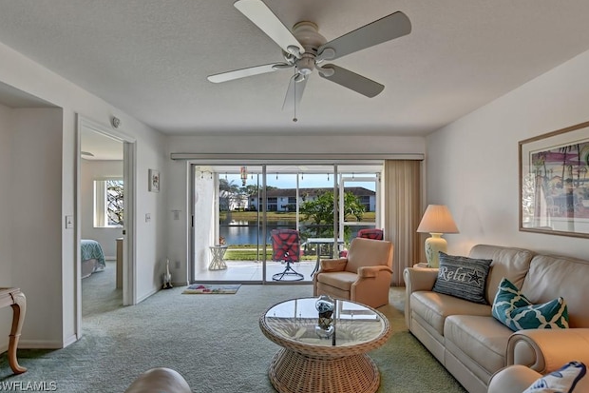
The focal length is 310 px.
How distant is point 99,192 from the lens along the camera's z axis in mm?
7218

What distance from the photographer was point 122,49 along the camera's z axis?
219cm

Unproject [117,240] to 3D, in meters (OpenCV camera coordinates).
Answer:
(-2.82, 0.70, 4.92)

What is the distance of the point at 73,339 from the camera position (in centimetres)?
289

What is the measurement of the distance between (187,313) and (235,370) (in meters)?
1.50

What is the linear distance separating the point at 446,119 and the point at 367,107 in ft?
4.09

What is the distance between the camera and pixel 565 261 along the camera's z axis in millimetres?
2184

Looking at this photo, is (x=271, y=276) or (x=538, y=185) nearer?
(x=538, y=185)

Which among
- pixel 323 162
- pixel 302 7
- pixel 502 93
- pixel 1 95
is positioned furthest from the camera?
pixel 323 162

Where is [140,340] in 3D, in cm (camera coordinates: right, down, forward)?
(-147, 137, 295)

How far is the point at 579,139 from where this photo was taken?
2.27 m

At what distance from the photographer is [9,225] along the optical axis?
2752 millimetres

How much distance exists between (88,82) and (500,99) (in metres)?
4.01

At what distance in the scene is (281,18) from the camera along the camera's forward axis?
5.96 feet

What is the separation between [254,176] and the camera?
5.28m

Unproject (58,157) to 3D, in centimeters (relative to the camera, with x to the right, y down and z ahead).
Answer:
(-212, -35, 276)

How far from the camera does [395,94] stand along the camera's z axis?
310cm

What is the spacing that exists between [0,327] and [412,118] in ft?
15.6

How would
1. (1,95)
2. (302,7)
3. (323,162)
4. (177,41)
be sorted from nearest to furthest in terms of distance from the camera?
(302,7)
(177,41)
(1,95)
(323,162)

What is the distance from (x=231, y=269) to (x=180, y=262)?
36.7 inches

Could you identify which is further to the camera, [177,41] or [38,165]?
[38,165]

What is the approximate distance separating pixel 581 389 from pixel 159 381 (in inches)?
56.2

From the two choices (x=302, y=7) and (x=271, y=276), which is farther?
(x=271, y=276)
